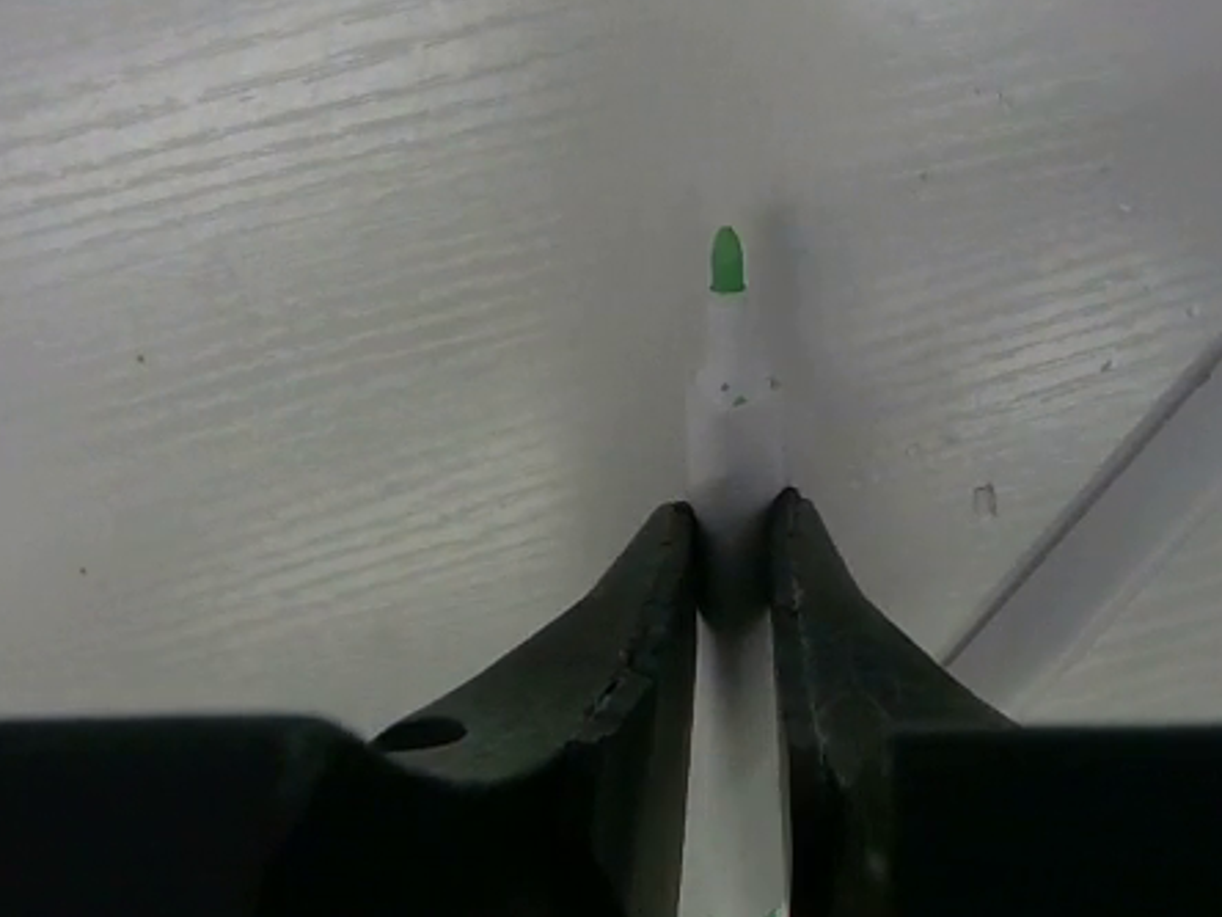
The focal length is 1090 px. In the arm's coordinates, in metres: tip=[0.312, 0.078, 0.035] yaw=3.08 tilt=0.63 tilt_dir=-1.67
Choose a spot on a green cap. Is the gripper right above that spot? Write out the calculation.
Green cap: pixel (725, 254)
Spot straight below the gripper: (737, 528)
Gap right in the image: about 0.000 m
Gap up in the image: about 0.037 m
Image right, in the arm's axes = (cos(yaw), sin(yaw)) = (cos(3.08), sin(3.08)) = (-0.998, 0.062)
Image up, in the arm's axes = (-sin(yaw), cos(yaw)) = (-0.062, -0.998)
Move = gap right * image right + gap up * image up = 0.000 * (-0.998, 0.062) + 0.037 * (-0.062, -0.998) = (-0.002, -0.037) m
Goal = tip + move = (0.312, 0.078) + (-0.002, -0.037) = (0.310, 0.041) m
Length of the move = sqrt((-0.002)^2 + (-0.037)^2) = 0.037 m
Lined up (within 0.02 m)? 0.037 >= 0.02, so no
